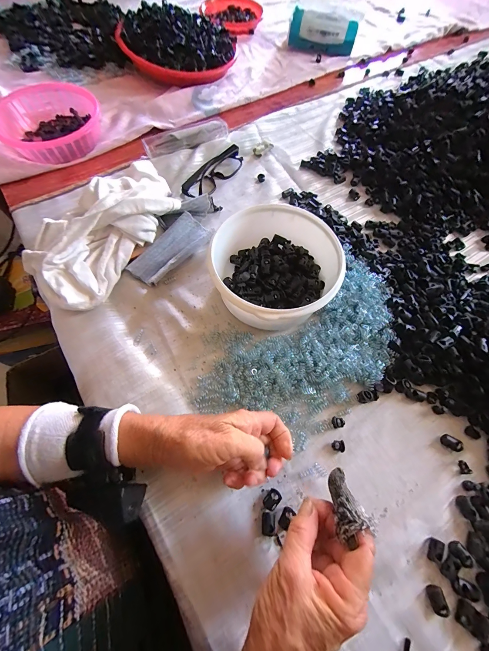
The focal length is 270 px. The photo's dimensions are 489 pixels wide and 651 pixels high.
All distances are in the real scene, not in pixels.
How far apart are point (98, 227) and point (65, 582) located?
0.389m

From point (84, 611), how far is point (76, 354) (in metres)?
0.248

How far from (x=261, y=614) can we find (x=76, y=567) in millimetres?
177

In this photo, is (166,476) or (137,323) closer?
(166,476)

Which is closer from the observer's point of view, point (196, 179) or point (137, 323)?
point (137, 323)

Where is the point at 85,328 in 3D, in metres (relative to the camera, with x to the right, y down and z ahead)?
(-0.207, 0.004, 0.355)

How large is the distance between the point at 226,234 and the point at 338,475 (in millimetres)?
296

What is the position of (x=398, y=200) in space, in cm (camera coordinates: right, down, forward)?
(25.2, -20.5, 44.5)

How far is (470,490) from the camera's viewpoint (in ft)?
0.956

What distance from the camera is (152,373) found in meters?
0.334

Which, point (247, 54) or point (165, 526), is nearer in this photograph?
point (165, 526)

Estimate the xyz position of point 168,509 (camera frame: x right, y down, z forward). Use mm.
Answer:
(-79, 190, 280)

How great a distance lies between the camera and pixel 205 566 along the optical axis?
261 mm

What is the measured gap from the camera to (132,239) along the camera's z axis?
0.386 meters

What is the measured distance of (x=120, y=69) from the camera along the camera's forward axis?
2.194 ft

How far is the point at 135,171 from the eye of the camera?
43.0 cm

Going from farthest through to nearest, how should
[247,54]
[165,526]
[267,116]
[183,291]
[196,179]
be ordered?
[247,54] → [267,116] → [196,179] → [183,291] → [165,526]

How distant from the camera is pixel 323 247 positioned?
1.197 ft

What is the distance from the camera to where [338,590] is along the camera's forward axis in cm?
19.0

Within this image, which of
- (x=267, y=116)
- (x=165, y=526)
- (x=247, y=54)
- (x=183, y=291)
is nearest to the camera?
(x=165, y=526)

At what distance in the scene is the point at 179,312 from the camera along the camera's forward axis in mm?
374

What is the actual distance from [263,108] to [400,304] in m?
0.517

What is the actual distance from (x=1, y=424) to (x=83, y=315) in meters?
0.155
